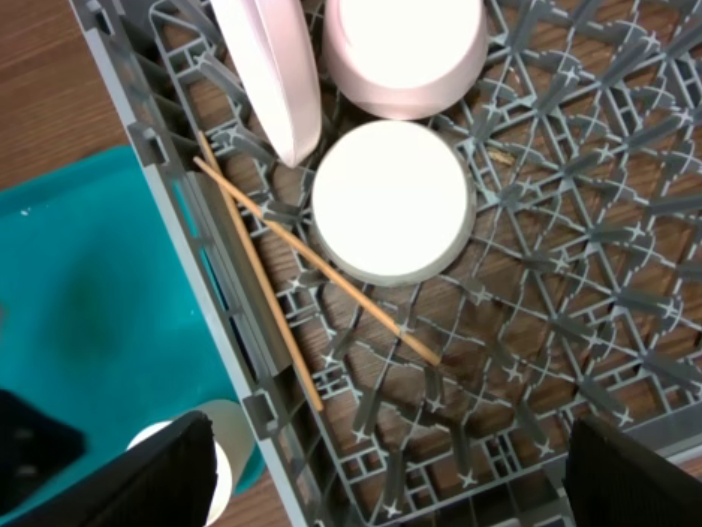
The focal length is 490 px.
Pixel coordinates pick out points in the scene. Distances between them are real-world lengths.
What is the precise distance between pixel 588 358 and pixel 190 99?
14.99 inches

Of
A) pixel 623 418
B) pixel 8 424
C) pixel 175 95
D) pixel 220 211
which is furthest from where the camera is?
pixel 175 95

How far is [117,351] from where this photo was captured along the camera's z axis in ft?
1.414

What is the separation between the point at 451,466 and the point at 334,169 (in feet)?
0.821

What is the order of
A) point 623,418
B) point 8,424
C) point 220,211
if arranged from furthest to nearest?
point 220,211, point 623,418, point 8,424

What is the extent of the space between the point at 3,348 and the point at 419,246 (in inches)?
15.11

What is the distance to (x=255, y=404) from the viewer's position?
12.38 inches

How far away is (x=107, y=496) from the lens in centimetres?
6.5

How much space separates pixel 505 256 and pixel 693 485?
0.326m

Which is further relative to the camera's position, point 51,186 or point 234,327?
point 51,186

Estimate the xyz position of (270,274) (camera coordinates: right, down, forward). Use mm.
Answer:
(-65, 9, 404)

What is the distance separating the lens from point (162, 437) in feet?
0.271

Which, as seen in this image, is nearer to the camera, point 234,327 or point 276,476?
point 276,476

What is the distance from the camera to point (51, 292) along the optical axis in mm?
438

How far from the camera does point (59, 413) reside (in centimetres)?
44.0

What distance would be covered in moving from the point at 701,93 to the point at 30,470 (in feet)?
1.643

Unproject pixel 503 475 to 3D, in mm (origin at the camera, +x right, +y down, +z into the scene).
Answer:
(121, 167, 374)

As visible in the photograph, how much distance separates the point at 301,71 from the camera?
0.237m

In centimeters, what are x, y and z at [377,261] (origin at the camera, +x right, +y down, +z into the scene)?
(1.8, -0.1, 30.6)

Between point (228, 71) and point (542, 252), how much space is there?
10.73 inches

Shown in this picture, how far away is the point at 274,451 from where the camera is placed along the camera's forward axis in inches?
12.18

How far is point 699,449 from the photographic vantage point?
12.09 inches

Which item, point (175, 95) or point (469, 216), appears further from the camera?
point (175, 95)
